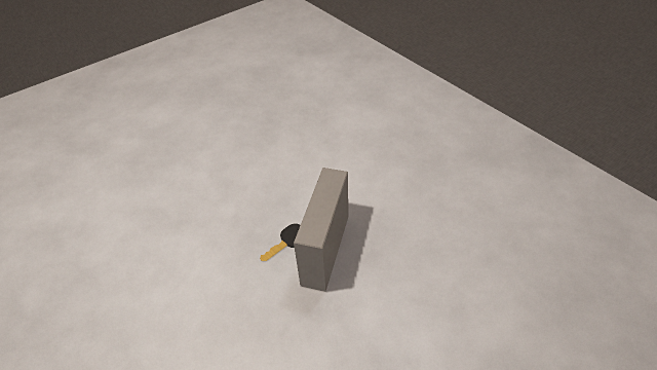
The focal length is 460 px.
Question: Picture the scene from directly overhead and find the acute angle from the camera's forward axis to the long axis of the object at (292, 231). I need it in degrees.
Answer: 50 degrees

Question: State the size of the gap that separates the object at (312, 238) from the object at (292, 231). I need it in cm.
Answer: 0.9 centimeters

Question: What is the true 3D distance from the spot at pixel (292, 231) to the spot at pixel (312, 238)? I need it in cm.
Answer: 8.8 centimeters

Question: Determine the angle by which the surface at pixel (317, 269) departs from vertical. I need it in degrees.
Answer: 0 degrees

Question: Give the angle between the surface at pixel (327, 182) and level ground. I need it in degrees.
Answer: 0 degrees

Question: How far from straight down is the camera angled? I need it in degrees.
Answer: 43 degrees

